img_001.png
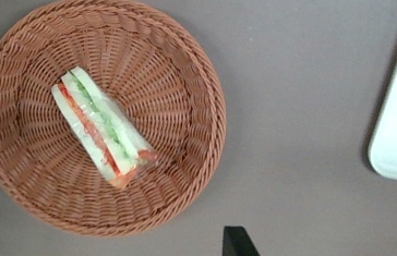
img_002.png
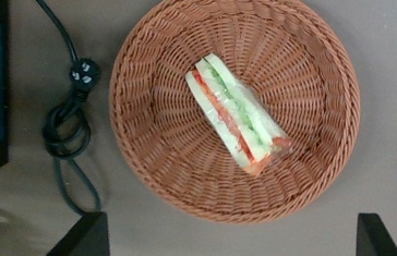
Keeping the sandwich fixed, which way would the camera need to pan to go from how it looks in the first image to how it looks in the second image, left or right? left
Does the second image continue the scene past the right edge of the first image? no
